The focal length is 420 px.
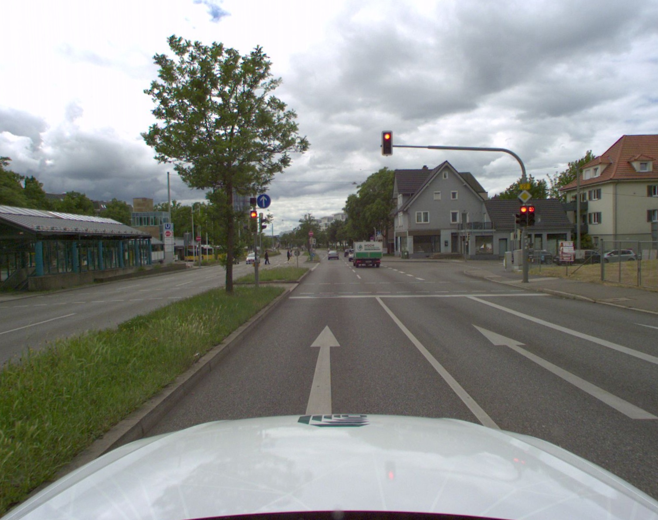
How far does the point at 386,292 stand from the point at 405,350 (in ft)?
28.9

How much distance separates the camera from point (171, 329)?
6.66m

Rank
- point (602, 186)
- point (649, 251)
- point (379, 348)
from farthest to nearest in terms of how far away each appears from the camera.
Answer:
point (602, 186) → point (649, 251) → point (379, 348)

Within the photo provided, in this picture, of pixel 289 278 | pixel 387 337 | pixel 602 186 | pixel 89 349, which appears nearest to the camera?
pixel 89 349

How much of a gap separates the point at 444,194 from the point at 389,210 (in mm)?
15753

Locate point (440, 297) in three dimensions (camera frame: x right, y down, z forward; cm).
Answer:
(352, 118, 1341)

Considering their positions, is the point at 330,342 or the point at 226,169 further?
the point at 226,169

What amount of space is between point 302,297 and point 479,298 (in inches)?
223

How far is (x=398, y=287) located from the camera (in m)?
17.2

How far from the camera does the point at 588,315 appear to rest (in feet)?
31.6

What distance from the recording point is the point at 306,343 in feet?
23.7

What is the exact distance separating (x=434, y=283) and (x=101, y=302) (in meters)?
13.1

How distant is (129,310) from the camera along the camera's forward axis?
1236 cm

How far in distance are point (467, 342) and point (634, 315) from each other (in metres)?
5.12

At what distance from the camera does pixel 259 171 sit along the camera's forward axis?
46.8 feet

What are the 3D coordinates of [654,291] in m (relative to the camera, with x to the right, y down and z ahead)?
(9.54, 0.92, 12.47)

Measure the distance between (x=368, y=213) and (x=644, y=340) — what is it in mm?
61331

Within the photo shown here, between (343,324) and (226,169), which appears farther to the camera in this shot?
(226,169)

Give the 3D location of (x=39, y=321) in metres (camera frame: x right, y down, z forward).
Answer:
(-7.51, 1.58, 10.94)

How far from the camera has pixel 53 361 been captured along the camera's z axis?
5006mm

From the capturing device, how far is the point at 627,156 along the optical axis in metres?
50.4

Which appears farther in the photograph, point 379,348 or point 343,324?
point 343,324

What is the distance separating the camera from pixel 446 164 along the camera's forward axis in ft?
172
